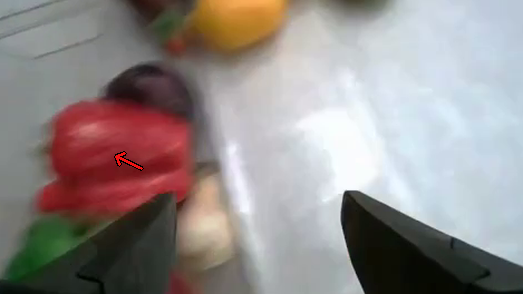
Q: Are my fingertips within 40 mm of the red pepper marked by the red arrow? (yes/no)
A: no
